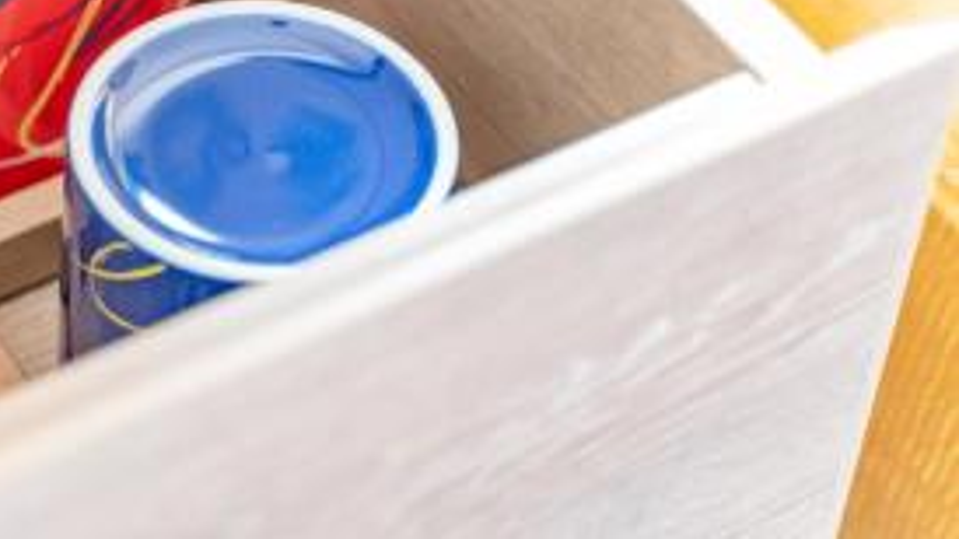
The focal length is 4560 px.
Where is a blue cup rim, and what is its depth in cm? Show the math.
Location: (239, 8)
Edges: (68, 162), (446, 99)
Size in the image = sqrt((446 - 68)^2 + (162 - 99)^2) = 383 px
True size: about 7.6 cm
Distance from the camera = focal length * true size / size in the image = 4560 * 7.6 / 383 = 90.5 cm
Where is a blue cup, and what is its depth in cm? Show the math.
Location: (236, 155)
Edges: (64, 250), (421, 68)
Size in the image = sqrt((421 - 64)^2 + (250 - 68)^2) = 401 px
True size: about 8.1 cm
Distance from the camera = focal length * true size / size in the image = 4560 * 8.1 / 401 = 92.1 cm
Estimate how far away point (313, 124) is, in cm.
93.2
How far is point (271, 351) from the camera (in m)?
0.792
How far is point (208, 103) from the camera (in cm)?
93.6
